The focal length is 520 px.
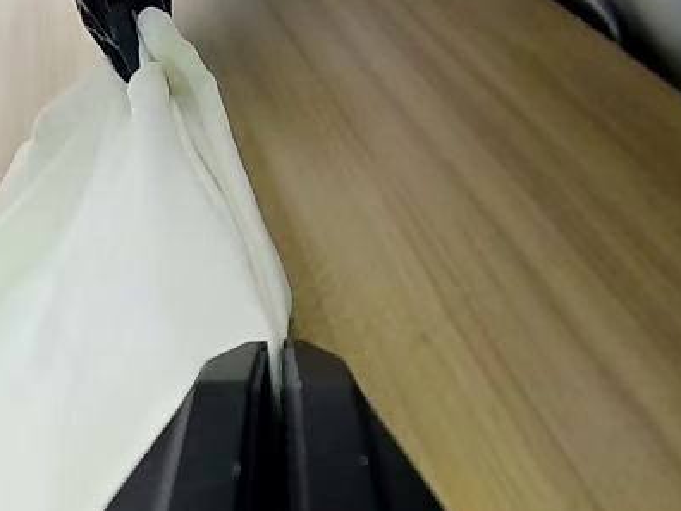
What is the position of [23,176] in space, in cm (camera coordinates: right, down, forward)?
(-12.9, -3.3, 19.9)

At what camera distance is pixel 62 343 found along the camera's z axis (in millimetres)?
141

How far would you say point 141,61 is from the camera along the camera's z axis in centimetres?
19.5

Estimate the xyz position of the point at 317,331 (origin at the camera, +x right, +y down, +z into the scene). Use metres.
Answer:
(-0.006, 0.018, 0.125)

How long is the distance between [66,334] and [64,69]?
0.651 ft

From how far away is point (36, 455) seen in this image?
0.415 feet

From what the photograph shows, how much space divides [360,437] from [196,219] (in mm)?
88

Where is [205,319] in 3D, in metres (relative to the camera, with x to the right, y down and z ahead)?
(-0.032, 0.015, 0.121)

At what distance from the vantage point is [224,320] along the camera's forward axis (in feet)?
0.386

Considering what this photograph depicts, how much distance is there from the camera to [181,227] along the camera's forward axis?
137mm

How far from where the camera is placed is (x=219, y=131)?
0.512 ft

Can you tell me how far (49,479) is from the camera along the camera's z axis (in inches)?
4.77

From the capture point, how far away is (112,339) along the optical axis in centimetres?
13.3

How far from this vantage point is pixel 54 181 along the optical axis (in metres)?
0.187

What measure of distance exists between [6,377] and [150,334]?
0.059 m
